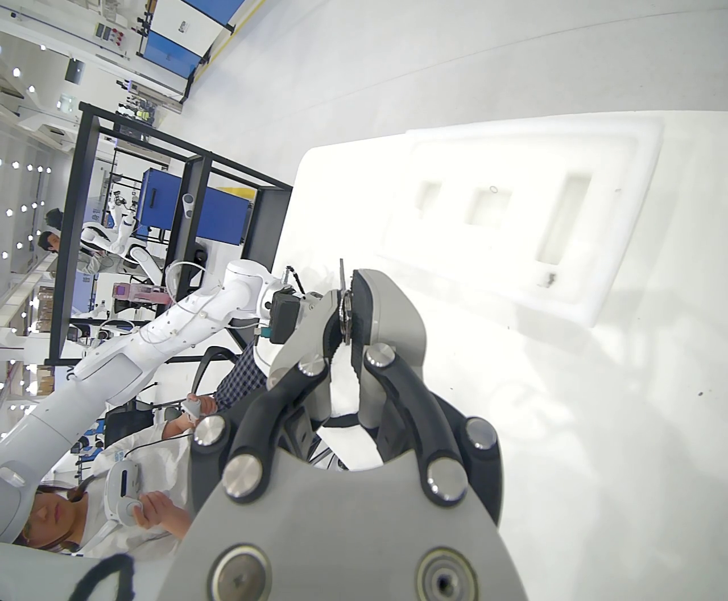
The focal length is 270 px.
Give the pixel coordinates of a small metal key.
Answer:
(342, 278)

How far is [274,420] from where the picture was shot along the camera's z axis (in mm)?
69

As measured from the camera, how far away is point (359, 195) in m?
0.540

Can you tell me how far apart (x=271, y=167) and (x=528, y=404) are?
2.321 meters

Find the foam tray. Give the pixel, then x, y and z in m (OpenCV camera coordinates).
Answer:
[511,215], at (0.185, -0.087, 0.315)

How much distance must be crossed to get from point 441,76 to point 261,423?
1.494m

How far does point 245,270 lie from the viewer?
47.9cm

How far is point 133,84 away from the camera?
4282 millimetres

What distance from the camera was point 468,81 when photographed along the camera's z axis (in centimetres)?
104.8

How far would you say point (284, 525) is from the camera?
0.164 feet

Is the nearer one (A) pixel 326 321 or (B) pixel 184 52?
(A) pixel 326 321

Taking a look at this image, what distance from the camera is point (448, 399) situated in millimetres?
373

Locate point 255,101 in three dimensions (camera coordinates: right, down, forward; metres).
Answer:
(-0.985, -1.841, 2.597)

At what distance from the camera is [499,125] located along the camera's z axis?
0.327 metres

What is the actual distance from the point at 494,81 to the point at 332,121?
982 millimetres

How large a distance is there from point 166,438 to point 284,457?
1073mm

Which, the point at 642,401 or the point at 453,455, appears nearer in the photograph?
the point at 453,455

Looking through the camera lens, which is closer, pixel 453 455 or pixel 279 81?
pixel 453 455

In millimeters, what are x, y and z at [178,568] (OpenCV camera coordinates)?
(-32, 51, 45)
